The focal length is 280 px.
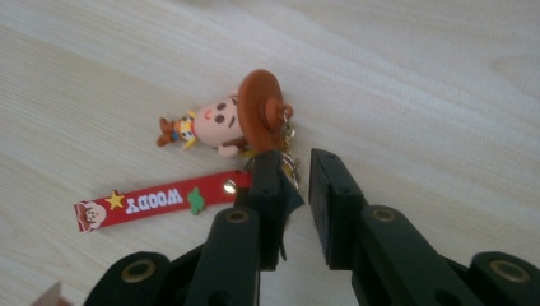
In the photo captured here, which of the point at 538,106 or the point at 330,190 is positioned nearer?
the point at 330,190

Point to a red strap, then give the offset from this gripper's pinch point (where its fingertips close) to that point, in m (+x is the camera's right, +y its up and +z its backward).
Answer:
[153,202], offset (-0.075, -0.021, -0.044)

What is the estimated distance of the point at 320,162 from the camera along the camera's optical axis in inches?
3.69

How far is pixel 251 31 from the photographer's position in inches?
5.94

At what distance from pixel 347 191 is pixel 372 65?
89 millimetres

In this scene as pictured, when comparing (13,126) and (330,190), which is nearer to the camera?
(330,190)

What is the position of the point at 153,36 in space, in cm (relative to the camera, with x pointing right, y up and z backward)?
(-6.9, 6.9, -16.3)

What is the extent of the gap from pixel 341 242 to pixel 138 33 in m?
0.163

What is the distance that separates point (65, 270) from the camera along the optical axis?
0.591 ft

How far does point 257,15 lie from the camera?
150 millimetres

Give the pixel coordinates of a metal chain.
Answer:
(291, 162)

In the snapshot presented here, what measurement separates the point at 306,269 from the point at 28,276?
188mm

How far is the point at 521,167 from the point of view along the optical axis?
127mm

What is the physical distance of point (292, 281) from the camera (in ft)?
0.490

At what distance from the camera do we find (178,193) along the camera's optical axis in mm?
155

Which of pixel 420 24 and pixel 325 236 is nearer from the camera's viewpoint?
pixel 325 236

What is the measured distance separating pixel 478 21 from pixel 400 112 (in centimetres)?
5.4

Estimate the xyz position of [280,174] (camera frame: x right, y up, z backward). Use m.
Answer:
(0.004, -0.007, -0.094)

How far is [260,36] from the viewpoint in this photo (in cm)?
15.0
